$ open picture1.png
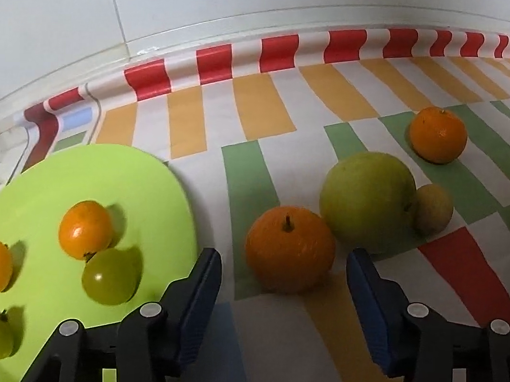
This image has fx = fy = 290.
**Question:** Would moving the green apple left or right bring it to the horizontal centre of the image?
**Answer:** Left.

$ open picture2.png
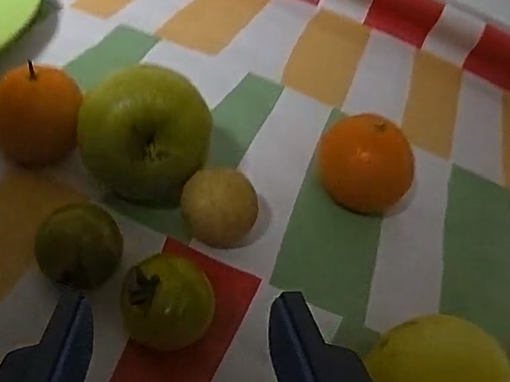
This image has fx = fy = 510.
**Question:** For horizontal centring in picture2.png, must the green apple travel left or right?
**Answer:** Right.

